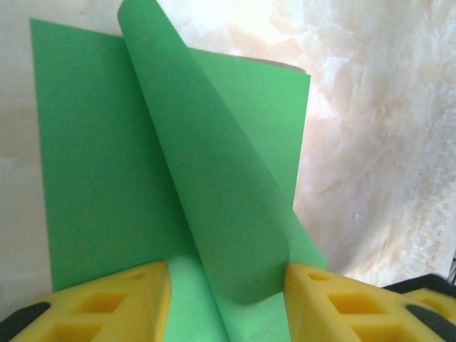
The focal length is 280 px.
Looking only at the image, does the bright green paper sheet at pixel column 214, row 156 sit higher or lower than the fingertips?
Higher.
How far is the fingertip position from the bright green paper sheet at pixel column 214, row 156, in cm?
Approximately 4.3 cm.
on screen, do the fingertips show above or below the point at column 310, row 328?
Above.
